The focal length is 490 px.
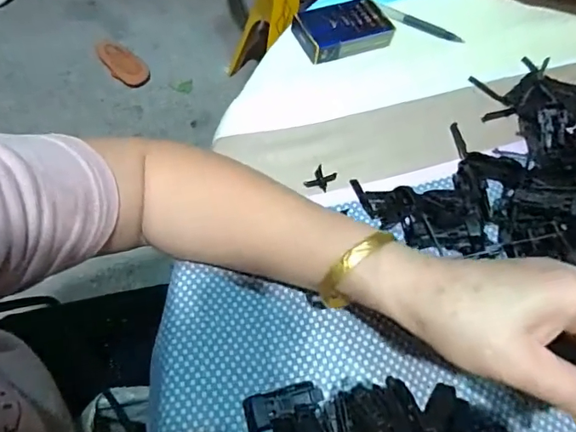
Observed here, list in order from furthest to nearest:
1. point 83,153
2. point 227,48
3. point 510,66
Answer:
point 227,48, point 510,66, point 83,153

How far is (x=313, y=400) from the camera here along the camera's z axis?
31.7 centimetres

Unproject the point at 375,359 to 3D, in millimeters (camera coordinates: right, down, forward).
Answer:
(57, 94, 344)

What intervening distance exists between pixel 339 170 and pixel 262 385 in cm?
18.2

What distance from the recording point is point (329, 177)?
15.88 inches

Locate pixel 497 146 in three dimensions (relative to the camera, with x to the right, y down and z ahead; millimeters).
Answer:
(182, -63, 444)

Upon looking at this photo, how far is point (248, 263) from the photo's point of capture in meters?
0.321

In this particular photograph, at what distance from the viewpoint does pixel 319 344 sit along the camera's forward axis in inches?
13.58

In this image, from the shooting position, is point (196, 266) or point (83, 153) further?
point (196, 266)

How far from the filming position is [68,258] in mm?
280

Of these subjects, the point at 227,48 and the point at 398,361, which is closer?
the point at 398,361

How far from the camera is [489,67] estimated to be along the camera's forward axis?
1.645 feet

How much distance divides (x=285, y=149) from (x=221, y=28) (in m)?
1.174

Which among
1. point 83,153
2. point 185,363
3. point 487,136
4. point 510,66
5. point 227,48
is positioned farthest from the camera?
point 227,48

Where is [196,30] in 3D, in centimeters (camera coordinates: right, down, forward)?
(-29.5, -59.5, 148.1)

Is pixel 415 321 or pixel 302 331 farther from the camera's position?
pixel 302 331

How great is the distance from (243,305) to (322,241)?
0.090 meters

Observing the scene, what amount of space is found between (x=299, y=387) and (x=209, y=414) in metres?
0.059

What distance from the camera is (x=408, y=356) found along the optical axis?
0.348 m

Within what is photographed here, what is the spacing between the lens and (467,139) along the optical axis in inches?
17.35

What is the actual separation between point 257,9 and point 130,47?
518 mm

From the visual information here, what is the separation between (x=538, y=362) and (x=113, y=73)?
5.032 ft

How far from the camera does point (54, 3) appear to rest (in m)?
1.645
